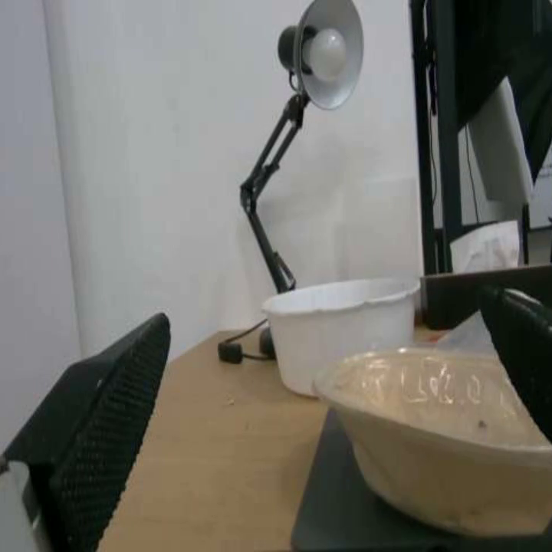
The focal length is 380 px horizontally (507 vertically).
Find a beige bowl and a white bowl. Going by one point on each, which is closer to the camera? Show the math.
Beige bowl: pixel (450, 447), depth ≈ 20.4 cm
White bowl: pixel (327, 323), depth ≈ 44.0 cm
Compare the depths: 20.4 < 44.0
Closer: beige bowl
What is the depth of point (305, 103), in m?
0.62
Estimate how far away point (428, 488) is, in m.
0.23
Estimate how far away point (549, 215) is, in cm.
229.0
